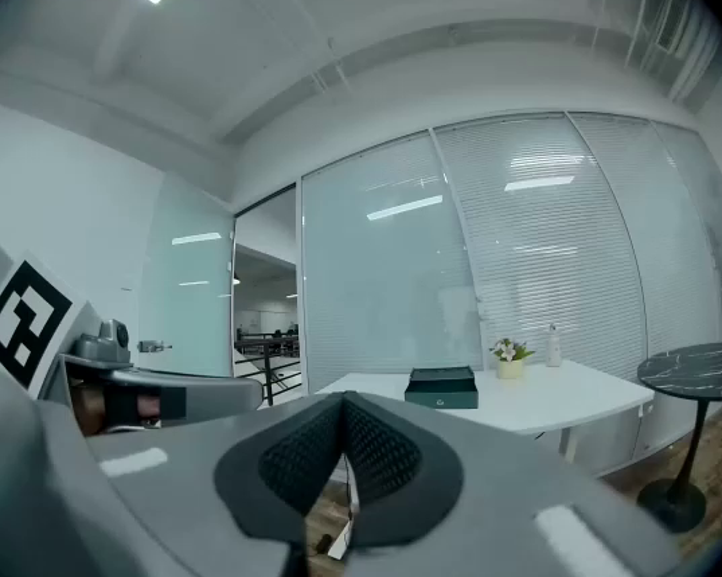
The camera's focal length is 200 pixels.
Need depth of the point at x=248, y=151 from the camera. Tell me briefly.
Looking through the camera, the point at x=248, y=151 is about 212.5 cm away.

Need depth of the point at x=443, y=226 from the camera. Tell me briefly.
Looking through the camera, the point at x=443, y=226 is about 115.0 cm away.

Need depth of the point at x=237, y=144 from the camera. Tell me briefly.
Looking through the camera, the point at x=237, y=144 is about 219.9 cm away.

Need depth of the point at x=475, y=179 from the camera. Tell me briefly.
Looking through the camera, the point at x=475, y=179 is about 110.7 cm away.

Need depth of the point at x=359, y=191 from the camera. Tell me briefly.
Looking through the camera, the point at x=359, y=191 is about 140.1 cm away.

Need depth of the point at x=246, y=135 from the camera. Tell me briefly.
Looking through the camera, the point at x=246, y=135 is about 212.8 cm away.

